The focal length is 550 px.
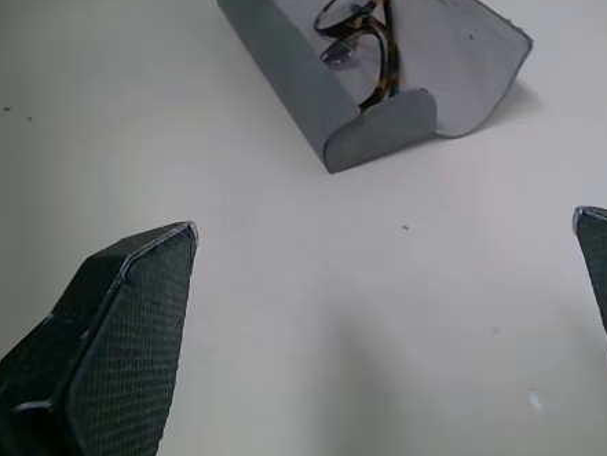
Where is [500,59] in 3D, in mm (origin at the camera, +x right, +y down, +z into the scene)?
(91, -77, 242)

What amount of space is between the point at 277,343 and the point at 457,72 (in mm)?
165

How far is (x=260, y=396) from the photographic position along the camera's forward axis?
0.166 metres

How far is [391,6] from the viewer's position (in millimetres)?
293

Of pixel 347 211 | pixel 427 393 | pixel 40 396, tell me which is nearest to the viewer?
pixel 40 396

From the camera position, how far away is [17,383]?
0.196 ft

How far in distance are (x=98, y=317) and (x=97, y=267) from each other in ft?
0.034

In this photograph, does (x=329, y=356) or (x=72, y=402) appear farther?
(x=329, y=356)

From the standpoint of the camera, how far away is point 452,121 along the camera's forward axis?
10.10 inches

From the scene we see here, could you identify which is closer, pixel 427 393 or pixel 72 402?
pixel 72 402

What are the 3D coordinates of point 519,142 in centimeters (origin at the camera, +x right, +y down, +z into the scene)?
(10.2, -4.0, 25.0)

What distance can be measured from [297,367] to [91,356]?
116mm

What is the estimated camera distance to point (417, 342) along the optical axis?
0.178 m

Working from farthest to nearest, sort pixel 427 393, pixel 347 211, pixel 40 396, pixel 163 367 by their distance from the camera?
pixel 347 211 → pixel 427 393 → pixel 163 367 → pixel 40 396

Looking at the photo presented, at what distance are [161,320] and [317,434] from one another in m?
0.091

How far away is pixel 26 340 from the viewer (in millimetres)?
65

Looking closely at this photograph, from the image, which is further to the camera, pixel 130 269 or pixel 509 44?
pixel 509 44

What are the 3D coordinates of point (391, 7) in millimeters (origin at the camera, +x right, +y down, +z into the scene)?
(49, -122, 293)

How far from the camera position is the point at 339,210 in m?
0.219

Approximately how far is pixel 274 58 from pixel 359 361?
14.6cm

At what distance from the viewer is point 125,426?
7.0cm

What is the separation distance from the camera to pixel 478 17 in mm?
250

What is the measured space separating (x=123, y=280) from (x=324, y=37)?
25.7 cm
